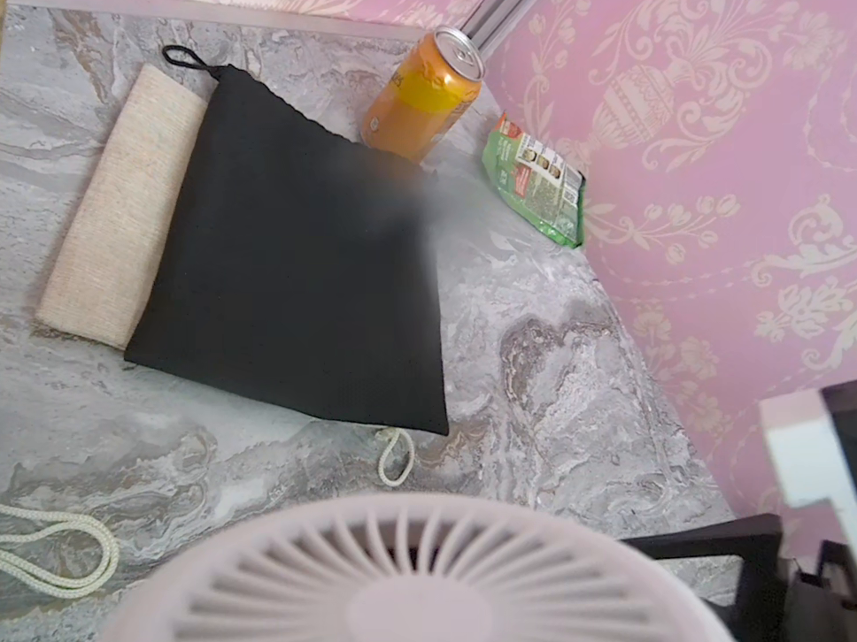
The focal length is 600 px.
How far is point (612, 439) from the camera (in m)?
0.593
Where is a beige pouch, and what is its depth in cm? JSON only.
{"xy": [118, 233], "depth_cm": 36.7}
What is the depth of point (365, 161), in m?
0.515
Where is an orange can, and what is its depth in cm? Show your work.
Location: (431, 89)
Endpoints: (395, 71), (454, 122)
Span in pixels = √((454 - 395)² + (122 - 71)²) = 78 px
Physical span ≈ 6.3 cm
Distance from the camera = focal length · physical span / span in pixels = 600 · 6.3 / 78 = 48.5 cm
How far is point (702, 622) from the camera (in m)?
0.073
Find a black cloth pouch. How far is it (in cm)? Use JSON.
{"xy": [295, 300], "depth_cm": 41.1}
